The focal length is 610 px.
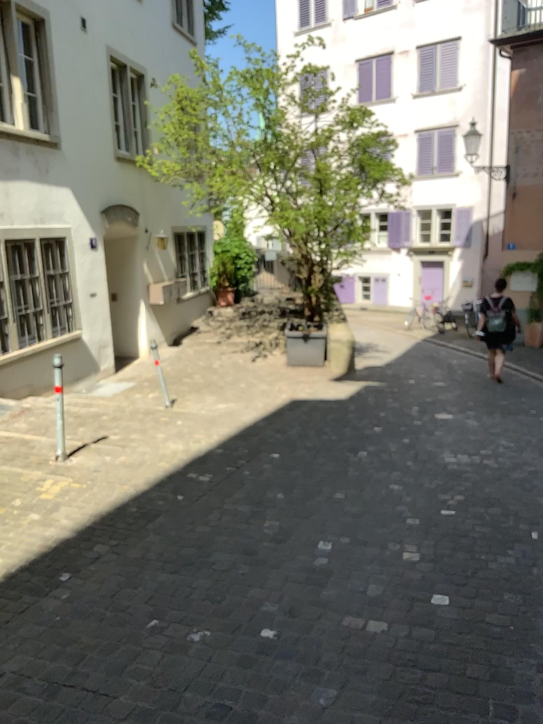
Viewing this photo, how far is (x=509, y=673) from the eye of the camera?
237cm

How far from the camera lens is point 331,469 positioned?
489cm

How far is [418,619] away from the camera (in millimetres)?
2738

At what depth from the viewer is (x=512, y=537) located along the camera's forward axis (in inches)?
140

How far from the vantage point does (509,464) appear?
193 inches

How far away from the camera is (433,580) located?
3.09 metres

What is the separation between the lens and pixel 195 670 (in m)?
2.42

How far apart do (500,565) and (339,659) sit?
3.98 feet

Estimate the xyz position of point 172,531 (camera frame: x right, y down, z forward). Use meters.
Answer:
(-0.61, 1.05, 3.72)

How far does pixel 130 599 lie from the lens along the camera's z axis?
2963 mm

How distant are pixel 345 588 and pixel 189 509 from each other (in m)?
1.40

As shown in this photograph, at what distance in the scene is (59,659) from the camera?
251 centimetres

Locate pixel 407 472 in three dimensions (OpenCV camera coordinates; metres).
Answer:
(1.06, 0.88, 4.80)

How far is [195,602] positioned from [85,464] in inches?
91.1

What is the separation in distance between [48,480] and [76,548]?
115 centimetres

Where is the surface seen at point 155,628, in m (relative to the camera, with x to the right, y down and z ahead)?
(-0.52, 1.19, 2.72)
